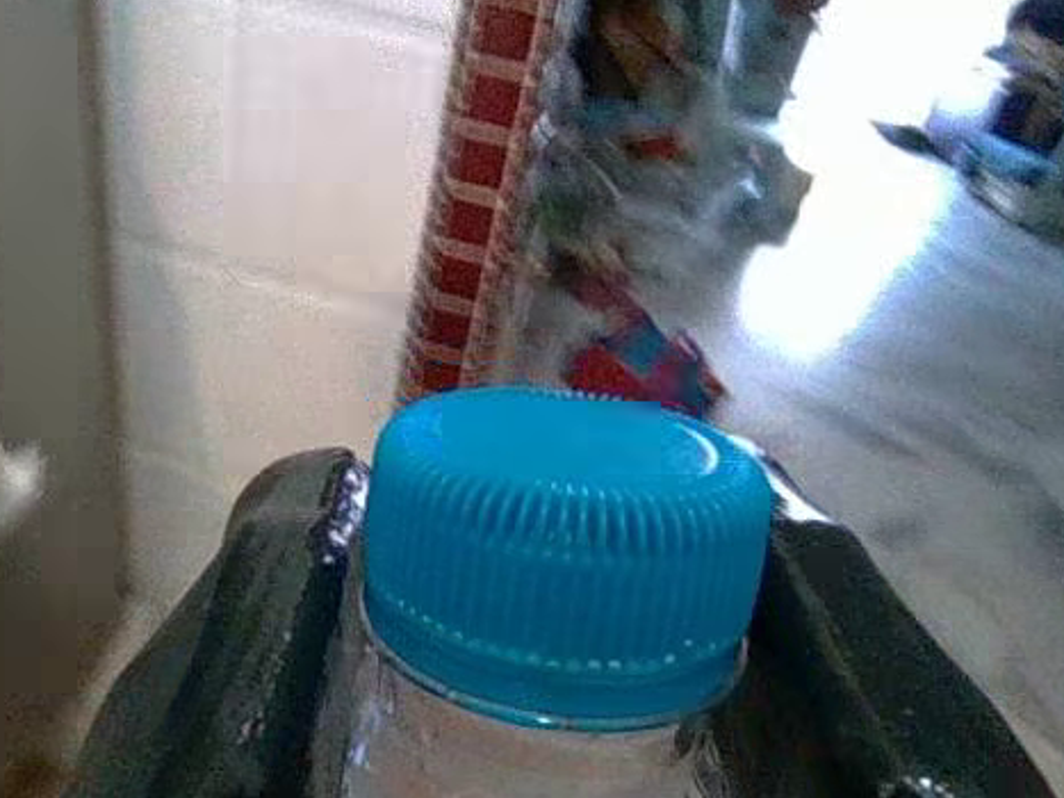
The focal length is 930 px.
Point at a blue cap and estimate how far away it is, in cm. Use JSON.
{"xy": [566, 546], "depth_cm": 6.1}
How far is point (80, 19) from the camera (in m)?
0.699
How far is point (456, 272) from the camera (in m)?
0.741
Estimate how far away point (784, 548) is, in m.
0.071
